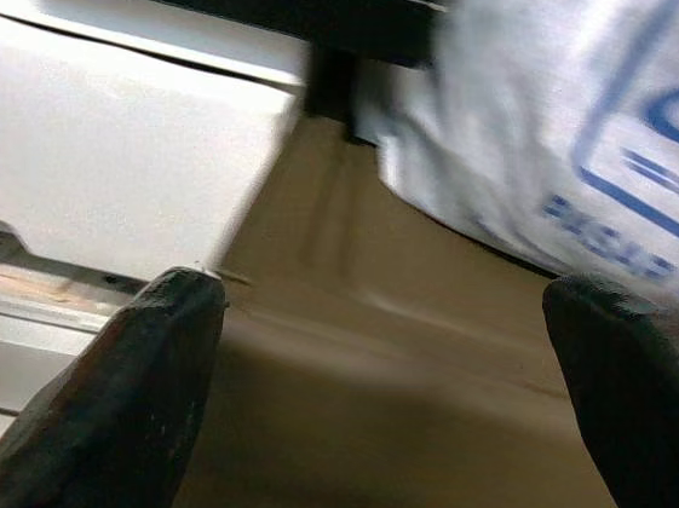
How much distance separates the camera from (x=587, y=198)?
9.40 inches

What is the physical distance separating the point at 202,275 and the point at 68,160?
0.23 metres

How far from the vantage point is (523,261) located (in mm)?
281

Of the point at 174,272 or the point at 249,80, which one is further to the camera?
the point at 249,80

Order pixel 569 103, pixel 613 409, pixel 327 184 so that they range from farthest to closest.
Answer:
1. pixel 327 184
2. pixel 569 103
3. pixel 613 409

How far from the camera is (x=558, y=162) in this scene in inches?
9.32

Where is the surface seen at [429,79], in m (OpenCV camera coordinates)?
(0.048, -0.094, 0.263)

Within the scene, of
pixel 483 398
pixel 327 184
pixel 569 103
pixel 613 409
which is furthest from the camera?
pixel 327 184

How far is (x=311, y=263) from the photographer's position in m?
0.22

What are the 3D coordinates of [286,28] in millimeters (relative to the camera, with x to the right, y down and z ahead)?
(-26, -109, 238)

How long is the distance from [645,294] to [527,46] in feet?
0.46

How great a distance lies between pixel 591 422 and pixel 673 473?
0.066ft

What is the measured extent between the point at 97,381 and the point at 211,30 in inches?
8.96

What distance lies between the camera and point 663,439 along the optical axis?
6.3 cm

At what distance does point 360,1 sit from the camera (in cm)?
22.5

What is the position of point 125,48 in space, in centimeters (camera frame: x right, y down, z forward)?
(-10.9, -10.4, 25.2)

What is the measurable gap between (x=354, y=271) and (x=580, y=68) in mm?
140

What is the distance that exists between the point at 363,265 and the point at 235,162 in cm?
9.7

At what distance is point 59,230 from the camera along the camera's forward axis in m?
0.32

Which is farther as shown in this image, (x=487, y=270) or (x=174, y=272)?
(x=487, y=270)

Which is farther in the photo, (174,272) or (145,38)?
(145,38)

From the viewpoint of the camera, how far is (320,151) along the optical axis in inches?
11.84

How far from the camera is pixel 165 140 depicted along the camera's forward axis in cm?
26.7
